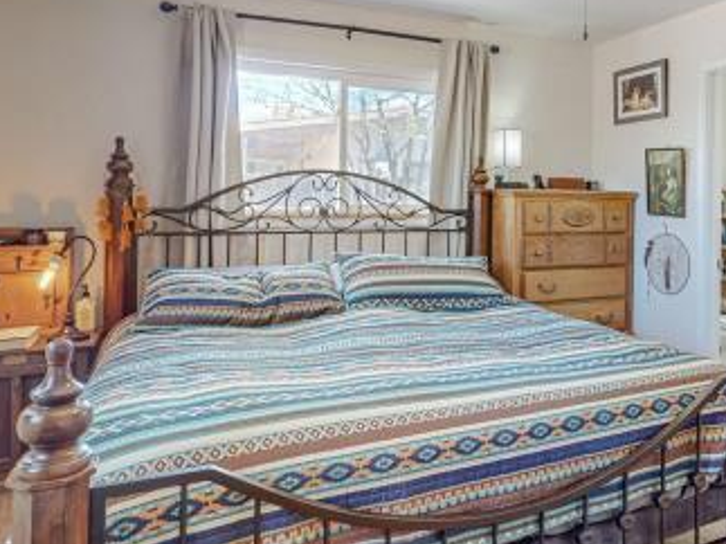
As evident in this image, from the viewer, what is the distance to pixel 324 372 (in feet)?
6.52

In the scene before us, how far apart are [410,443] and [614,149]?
3.57 m

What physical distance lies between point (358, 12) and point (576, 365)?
9.00ft

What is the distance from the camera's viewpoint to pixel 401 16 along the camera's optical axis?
3.82 metres

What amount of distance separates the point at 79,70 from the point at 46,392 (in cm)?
268

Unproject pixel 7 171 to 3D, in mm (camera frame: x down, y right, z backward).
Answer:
(-533, -1808, -3223)

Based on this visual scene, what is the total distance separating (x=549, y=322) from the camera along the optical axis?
2.68 meters

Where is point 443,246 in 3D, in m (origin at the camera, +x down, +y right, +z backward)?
(-0.19, 0.57, -4.05)

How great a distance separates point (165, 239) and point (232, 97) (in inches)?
34.9

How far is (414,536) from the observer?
1564 mm

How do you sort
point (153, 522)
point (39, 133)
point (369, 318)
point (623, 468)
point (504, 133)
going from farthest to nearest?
point (504, 133), point (39, 133), point (369, 318), point (623, 468), point (153, 522)

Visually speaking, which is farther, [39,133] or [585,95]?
[585,95]

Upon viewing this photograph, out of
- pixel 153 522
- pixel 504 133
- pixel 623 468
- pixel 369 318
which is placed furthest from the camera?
pixel 504 133

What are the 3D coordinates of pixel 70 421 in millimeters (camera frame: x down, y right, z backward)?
(255, -506, -1137)

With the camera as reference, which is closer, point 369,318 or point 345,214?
point 369,318

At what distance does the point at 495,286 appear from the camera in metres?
3.23

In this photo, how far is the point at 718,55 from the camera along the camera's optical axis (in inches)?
135

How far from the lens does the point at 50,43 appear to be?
126 inches

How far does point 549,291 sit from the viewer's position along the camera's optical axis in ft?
12.0

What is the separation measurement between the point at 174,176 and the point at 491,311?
1.92 m

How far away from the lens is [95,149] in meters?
3.34

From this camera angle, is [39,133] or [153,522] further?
[39,133]

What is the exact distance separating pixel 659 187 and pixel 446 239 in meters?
1.53
